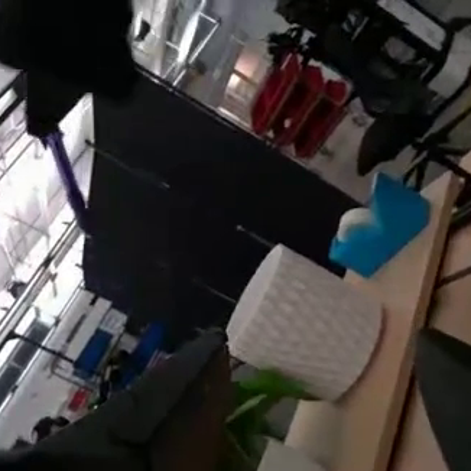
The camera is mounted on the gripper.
In this camera frame, the fingers aim at the plant once they move down.
With the gripper as reference, the plant sits to the left.
